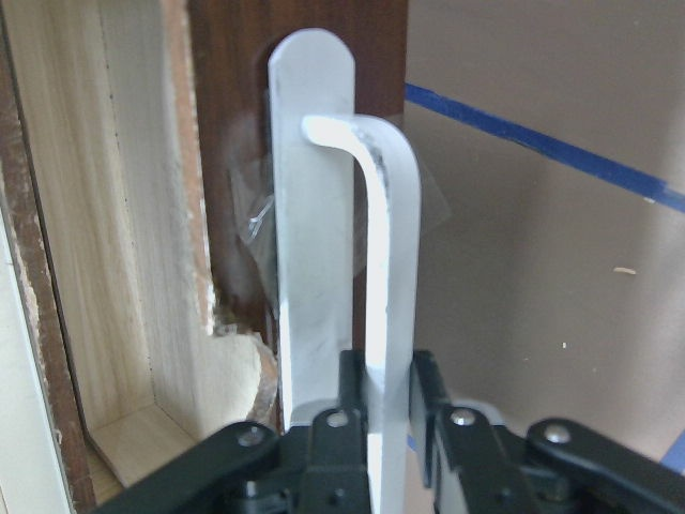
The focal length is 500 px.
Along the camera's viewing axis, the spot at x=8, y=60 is 21 cm out.
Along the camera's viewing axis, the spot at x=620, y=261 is 24 cm out.
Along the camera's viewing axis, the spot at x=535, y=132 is 25 cm out.
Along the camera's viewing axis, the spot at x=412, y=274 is 14 cm out.
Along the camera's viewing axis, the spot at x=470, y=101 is 27 cm out.
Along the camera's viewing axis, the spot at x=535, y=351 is 28 cm out.
